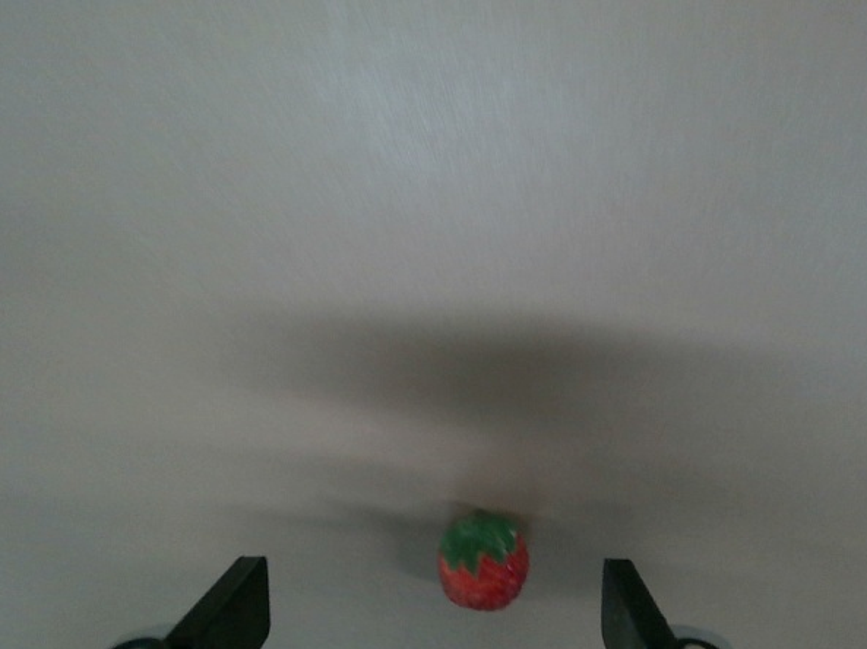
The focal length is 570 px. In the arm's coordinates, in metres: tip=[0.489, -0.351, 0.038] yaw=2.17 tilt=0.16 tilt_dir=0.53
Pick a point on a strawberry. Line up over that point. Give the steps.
Strawberry: pixel (483, 548)
Spot straight below the gripper: (445, 497)
Gap right in the picture ≈ 0.013 m
Gap up in the picture ≈ -0.009 m
Picture right, in the arm's axes = (cos(yaw), sin(yaw)) = (cos(2.17), sin(2.17)) = (-0.564, 0.826)
Picture up, in the arm's axes = (-sin(yaw), cos(yaw)) = (-0.826, -0.564)
Move = gap right × picture right + gap up × picture up = 0.013 × (-0.564, 0.826) + (-0.009) × (-0.826, -0.564) = (0.000, 0.016) m
Goal = tip + move = (0.489, -0.351) + (0.000, 0.016) = (0.489, -0.335) m
Distance to move = √(0.000² + 0.016²) = 0.016 m
Already lined up (within 0.02 m)? 0.016 < 0.02, so yes
